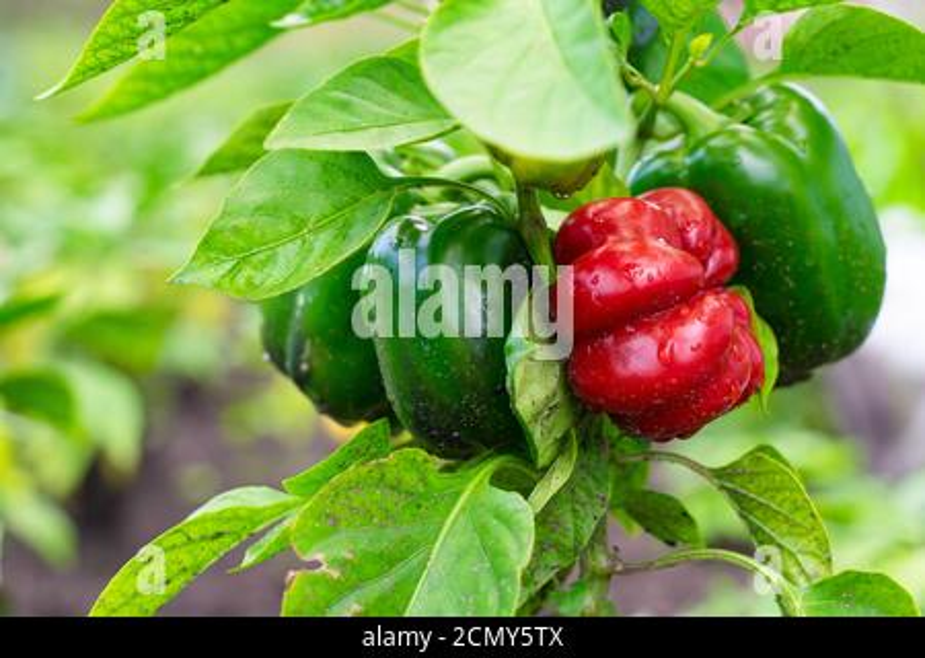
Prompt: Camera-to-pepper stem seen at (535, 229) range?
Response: Around 62.9 centimeters

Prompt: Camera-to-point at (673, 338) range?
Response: Around 60.8 centimeters

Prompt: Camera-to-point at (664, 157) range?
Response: Around 68.1 centimeters

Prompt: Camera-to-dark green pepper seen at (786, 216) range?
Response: Around 65.8 centimeters

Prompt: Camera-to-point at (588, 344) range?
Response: Around 61.2 centimeters

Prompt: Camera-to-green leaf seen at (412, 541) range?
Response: Around 61.0 centimeters

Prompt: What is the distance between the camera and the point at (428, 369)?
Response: Around 62.6 centimeters

